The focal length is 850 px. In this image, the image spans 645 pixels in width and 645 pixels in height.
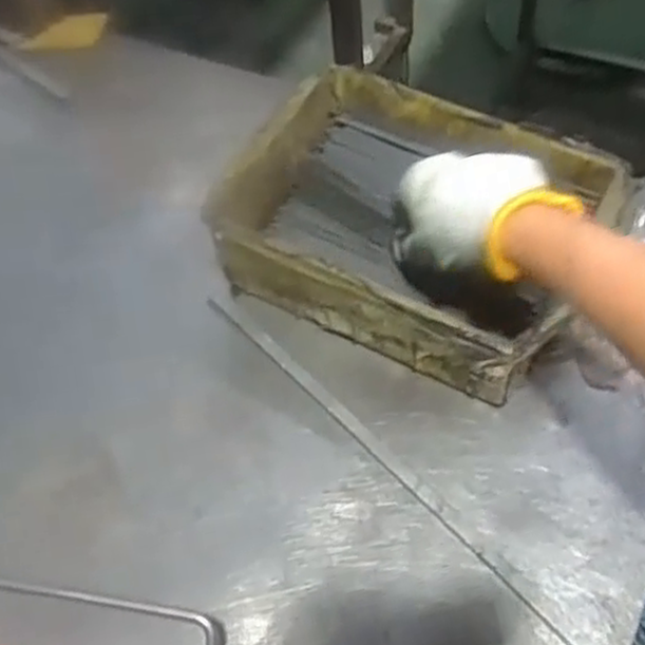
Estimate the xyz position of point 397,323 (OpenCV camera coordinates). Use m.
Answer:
(0.048, 0.001, 0.538)

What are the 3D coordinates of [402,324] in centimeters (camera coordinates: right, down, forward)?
(5.1, 0.2, 53.2)

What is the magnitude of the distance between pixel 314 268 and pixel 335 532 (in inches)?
6.48

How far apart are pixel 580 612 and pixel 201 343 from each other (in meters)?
0.303

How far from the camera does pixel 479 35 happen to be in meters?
1.812

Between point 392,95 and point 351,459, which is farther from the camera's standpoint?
point 392,95

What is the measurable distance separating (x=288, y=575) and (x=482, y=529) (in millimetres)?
120

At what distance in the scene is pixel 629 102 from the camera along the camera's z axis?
5.258 feet

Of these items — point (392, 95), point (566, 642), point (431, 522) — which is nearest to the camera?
point (566, 642)

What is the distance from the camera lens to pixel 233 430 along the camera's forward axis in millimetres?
550

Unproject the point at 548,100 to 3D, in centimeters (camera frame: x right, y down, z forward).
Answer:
(41.4, -40.4, 157.1)

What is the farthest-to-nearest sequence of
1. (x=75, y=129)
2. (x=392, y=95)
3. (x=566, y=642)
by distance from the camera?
1. (x=75, y=129)
2. (x=392, y=95)
3. (x=566, y=642)

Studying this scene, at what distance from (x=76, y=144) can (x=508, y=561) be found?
0.495 metres

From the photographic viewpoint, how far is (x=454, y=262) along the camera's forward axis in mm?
488

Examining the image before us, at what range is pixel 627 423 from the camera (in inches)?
21.17

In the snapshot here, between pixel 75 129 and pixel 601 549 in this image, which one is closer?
pixel 601 549

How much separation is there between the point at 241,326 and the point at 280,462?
0.110m

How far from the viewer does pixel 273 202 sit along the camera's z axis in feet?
2.008

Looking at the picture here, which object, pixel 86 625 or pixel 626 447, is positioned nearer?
pixel 86 625

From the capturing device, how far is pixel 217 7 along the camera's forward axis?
1943 mm

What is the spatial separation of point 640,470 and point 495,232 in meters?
0.192

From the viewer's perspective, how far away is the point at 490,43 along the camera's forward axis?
1.813 m

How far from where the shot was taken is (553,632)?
463 millimetres
